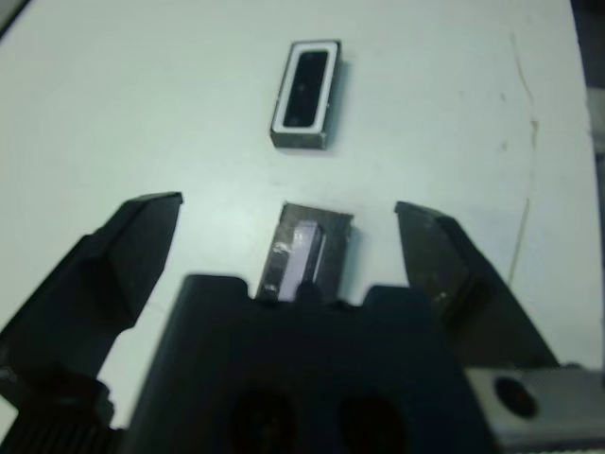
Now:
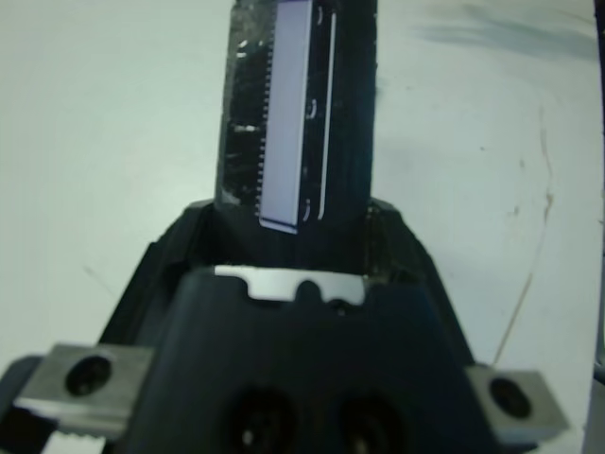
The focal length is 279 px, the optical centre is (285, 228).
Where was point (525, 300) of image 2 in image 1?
[526, 225]
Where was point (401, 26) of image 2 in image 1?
out of view
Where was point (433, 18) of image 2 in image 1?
out of view
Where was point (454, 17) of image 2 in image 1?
out of view
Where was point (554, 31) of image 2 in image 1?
out of view
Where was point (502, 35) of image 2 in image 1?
out of view
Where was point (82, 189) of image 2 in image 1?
hidden
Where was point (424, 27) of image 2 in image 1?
out of view
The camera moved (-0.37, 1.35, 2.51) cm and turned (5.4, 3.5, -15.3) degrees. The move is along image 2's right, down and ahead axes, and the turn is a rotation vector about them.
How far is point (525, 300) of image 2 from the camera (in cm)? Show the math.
In image 1: (526, 225)
Lens distortion: small
With the camera's turn undone = (526, 225) rotated by (-5.4, -3.5, 15.3) degrees = (490, 310)
Disparity in x = 490 - 525 = -35 px
Pixels from centre = 490 - 285 = 205 px
Depth = (focal length * move right - pixels from centre * move ahead) / disparity = (279 * (-0.37) - 205 * 2.51) / (-35) = (-103.23 - 514.55) / (-35) = -617.78 / (-35) = 17.7 cm
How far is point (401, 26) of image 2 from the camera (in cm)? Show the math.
In image 1: out of view, so can't triangulate
Depth by eye ~ 25.5 cm
